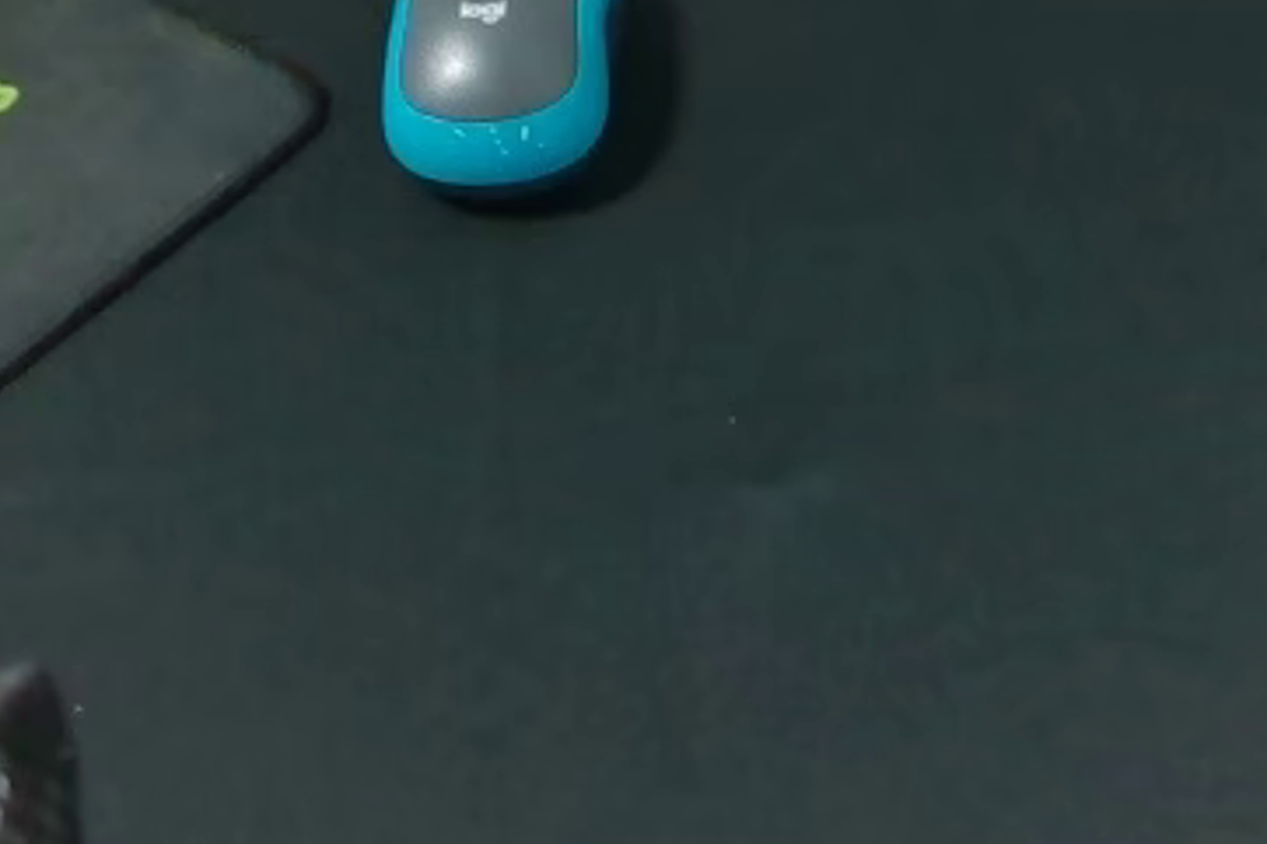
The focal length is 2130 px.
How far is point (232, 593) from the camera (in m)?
0.437
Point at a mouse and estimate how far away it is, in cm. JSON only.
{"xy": [505, 8], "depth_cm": 50.1}
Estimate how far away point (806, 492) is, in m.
0.442
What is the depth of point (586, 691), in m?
0.413
